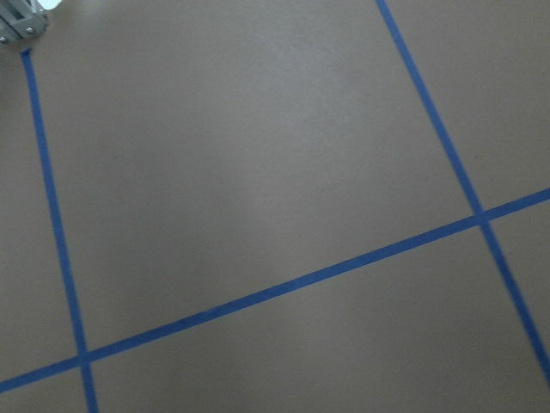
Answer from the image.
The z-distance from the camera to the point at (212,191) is 40.1 cm.
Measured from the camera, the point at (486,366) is 34.4 cm away.
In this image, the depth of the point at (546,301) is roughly 35.2 cm.
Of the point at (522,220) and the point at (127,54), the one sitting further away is the point at (127,54).
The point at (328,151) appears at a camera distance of 40.1 cm.
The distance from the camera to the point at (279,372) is 35.6 cm.
